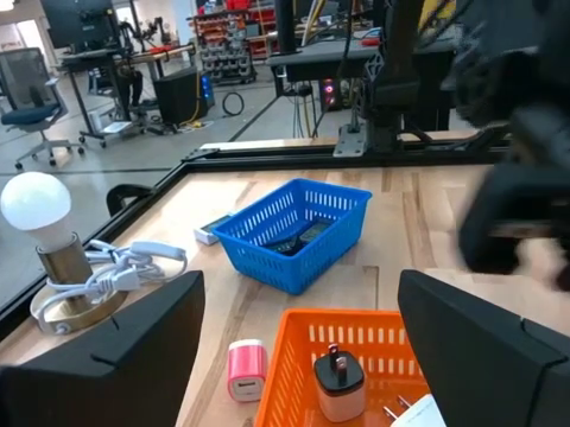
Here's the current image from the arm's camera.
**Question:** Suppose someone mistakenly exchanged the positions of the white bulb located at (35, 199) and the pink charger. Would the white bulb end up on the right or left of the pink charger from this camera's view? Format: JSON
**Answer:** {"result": "right"}

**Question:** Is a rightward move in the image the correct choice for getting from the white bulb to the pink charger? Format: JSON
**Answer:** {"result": "yes"}

